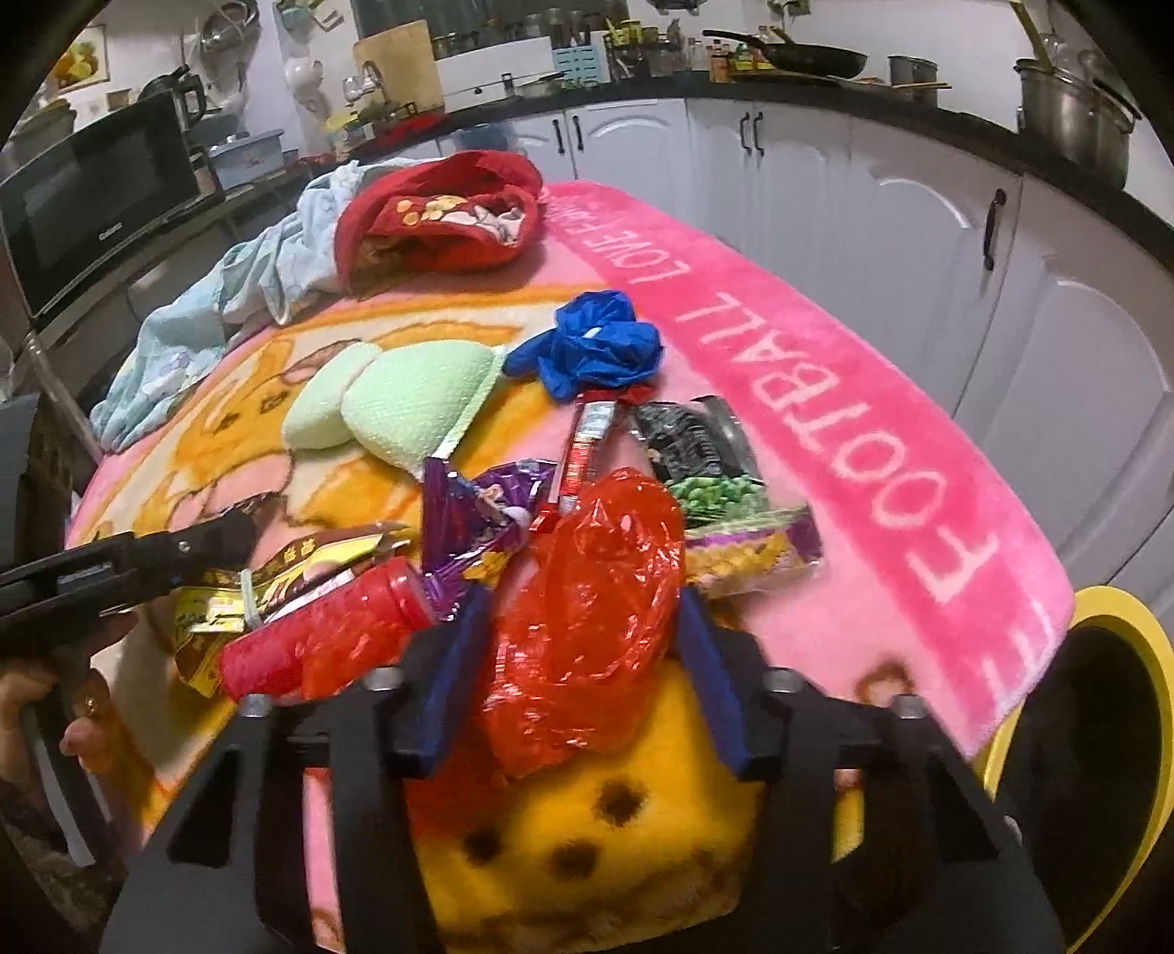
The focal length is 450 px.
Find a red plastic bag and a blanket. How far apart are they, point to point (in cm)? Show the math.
Red plastic bag: at (585, 634), depth ≈ 10.5 cm
Blanket: at (939, 594), depth ≈ 12.9 cm
Gap across the image ≈ 13.6 cm
Depth gap = 12.9 − 10.5 = 2.4 cm
Straight-line distance = √(gap across the image² + depth gap²) = √(13.6² + 2.4²) = 13.8 cm
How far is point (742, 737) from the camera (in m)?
0.065
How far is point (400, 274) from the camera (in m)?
0.422
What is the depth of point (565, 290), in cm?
31.7
